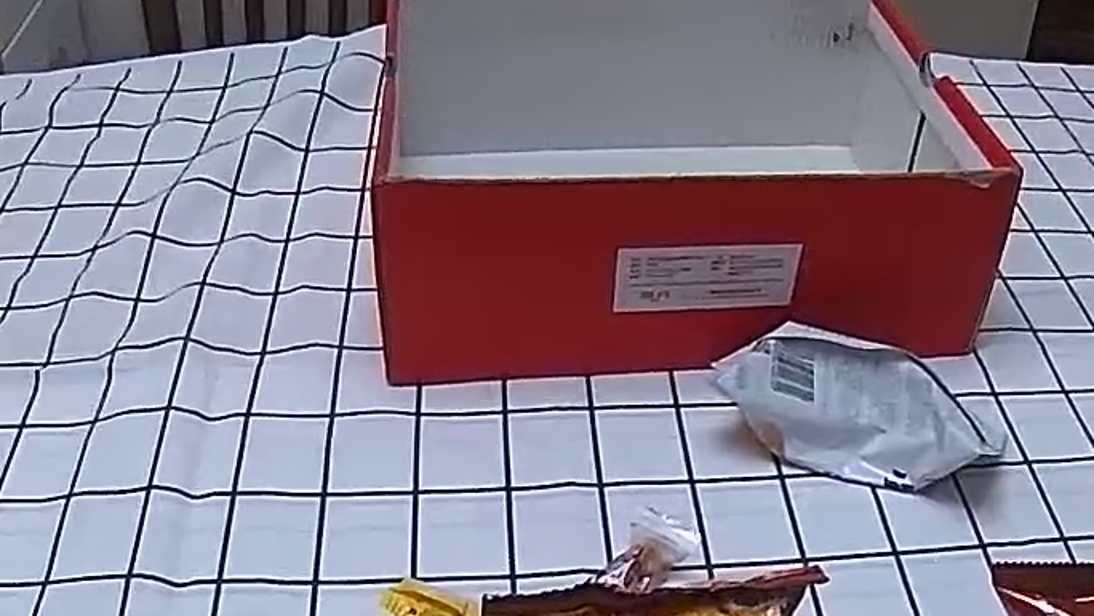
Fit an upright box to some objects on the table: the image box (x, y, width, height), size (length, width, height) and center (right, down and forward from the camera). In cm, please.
- white snack bag: [713, 323, 291, 167], [11.7, 4.5, 3.5], [13.1, 4.7, 49.5] cm

